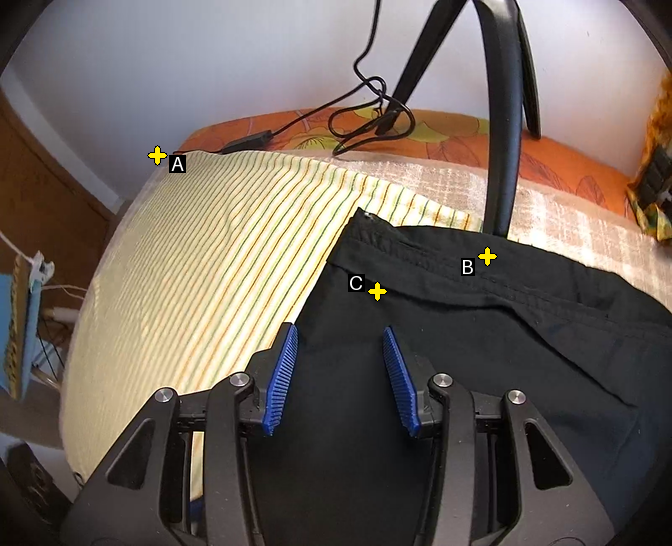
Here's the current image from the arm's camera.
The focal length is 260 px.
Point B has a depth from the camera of 11.7 cm.
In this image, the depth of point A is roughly 47.5 cm.
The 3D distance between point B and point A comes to 67.4 cm.
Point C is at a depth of 12.5 cm.
